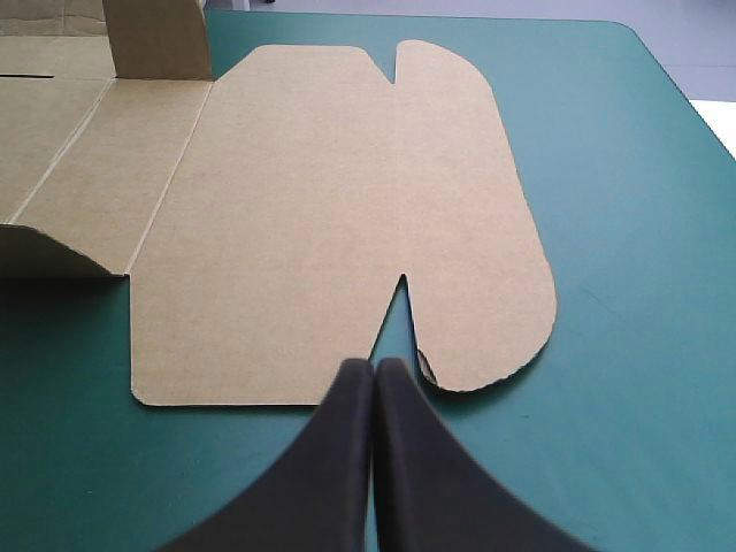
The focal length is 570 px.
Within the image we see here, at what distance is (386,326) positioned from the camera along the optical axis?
1.140 feet

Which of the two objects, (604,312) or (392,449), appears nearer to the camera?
(392,449)

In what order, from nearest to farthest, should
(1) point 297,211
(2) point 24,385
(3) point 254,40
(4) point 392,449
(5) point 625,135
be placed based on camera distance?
1. (4) point 392,449
2. (2) point 24,385
3. (1) point 297,211
4. (5) point 625,135
5. (3) point 254,40

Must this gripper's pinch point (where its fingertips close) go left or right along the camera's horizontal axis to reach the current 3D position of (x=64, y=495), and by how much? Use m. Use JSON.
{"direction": "left", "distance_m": 0.141}

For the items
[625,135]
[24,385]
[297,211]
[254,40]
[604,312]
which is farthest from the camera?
[254,40]

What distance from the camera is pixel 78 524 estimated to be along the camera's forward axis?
256 mm

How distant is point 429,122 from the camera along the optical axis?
529 millimetres

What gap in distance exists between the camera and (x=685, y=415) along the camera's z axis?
1.017 ft

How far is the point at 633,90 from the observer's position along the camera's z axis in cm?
58.7

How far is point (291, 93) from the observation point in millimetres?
554

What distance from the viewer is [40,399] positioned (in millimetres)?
301

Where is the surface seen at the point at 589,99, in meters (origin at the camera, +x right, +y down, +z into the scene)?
(0.222, -0.150, 0.571)

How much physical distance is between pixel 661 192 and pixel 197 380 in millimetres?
380

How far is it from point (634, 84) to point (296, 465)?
0.627 metres

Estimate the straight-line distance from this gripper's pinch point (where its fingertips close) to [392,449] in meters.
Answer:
0.038

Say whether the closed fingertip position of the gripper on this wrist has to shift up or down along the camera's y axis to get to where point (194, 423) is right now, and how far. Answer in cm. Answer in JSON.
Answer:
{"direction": "down", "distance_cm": 5.8}

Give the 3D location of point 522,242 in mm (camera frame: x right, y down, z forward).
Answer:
(112, -5, 409)

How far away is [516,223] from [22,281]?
337 mm

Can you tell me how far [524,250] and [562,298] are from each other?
0.048m

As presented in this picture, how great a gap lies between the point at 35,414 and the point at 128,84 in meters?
0.357

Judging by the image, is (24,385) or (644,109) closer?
(24,385)

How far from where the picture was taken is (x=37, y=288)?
1.176 ft

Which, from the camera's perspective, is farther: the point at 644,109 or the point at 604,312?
the point at 644,109

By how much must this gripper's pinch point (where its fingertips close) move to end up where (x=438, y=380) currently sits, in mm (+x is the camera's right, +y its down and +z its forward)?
(39, 41, 194)

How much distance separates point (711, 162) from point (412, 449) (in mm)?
512

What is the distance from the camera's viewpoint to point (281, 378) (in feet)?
1.035

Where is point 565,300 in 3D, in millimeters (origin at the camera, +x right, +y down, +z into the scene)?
(128, 33, 369)
